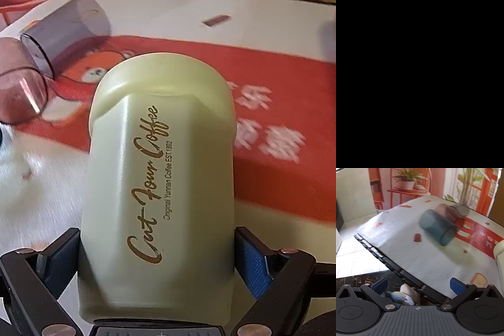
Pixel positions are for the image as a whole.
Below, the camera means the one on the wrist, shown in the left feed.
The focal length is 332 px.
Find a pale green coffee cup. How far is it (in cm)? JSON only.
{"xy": [160, 176], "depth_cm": 11.7}
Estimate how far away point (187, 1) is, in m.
0.421
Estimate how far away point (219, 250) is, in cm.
11.4
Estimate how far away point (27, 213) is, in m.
0.229
